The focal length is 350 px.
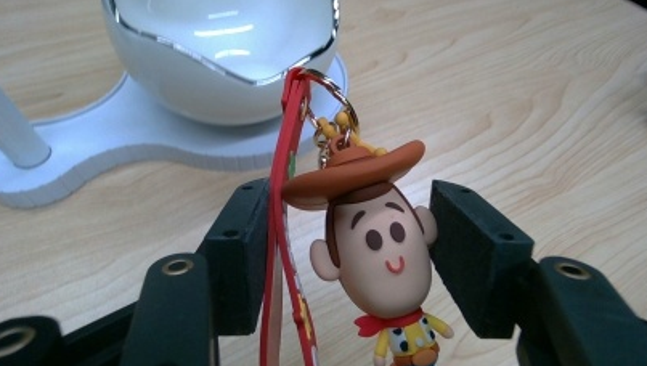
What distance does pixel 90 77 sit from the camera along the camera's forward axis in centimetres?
27.0

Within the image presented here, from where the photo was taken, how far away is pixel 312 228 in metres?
0.213

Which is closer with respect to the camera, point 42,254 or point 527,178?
point 42,254

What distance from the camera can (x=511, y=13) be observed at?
397mm

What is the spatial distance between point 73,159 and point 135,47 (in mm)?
88

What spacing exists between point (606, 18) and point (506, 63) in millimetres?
188

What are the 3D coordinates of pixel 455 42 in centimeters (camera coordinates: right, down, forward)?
(13.1, -14.0, 35.0)

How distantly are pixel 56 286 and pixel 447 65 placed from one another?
13.30 inches

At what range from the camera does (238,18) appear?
25.9cm

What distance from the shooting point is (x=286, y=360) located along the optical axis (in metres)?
0.170

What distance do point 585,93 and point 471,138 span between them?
5.61 inches

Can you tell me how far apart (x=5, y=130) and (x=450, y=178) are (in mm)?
269

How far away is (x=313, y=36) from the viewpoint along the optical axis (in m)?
0.230

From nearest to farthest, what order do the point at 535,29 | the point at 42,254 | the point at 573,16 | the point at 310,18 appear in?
the point at 42,254, the point at 310,18, the point at 535,29, the point at 573,16

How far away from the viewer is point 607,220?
9.42 inches

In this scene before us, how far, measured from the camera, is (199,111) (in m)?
0.194

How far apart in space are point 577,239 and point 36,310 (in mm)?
316

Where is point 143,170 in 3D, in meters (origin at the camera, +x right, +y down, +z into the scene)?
(-0.117, -0.008, 0.225)

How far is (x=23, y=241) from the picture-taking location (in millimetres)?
190

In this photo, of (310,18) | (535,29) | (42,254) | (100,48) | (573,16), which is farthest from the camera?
(573,16)

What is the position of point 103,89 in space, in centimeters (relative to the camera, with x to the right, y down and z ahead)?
(-16.9, -7.2, 26.4)

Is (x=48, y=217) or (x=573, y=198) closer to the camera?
(x=48, y=217)

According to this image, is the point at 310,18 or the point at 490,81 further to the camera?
the point at 490,81
